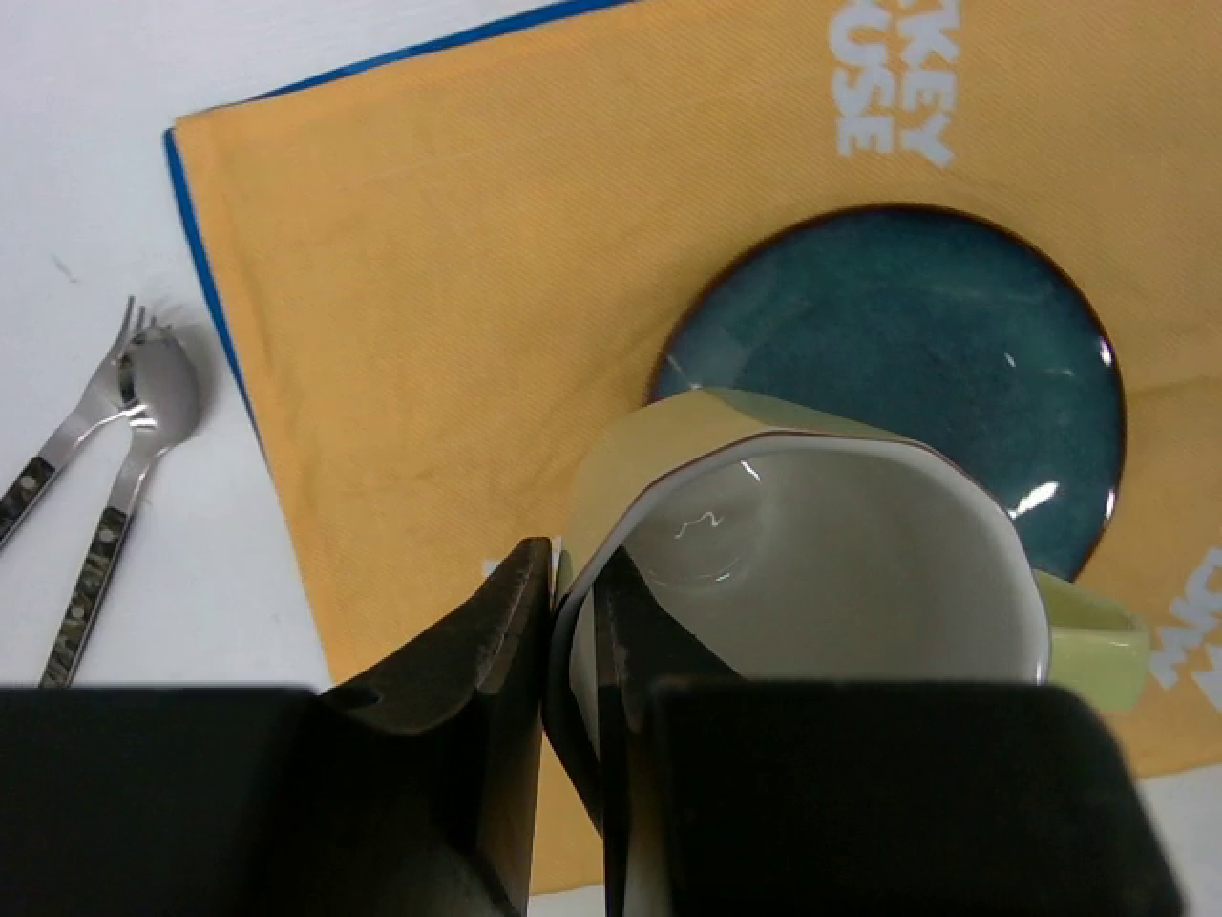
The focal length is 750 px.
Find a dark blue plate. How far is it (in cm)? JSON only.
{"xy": [919, 323], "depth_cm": 33.0}
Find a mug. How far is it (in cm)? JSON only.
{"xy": [808, 539], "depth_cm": 19.0}
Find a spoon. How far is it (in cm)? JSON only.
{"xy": [159, 386], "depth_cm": 34.2}
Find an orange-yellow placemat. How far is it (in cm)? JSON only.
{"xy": [461, 239], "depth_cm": 33.6}
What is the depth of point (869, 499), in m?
0.152
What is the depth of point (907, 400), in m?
0.339
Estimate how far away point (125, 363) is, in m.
0.341
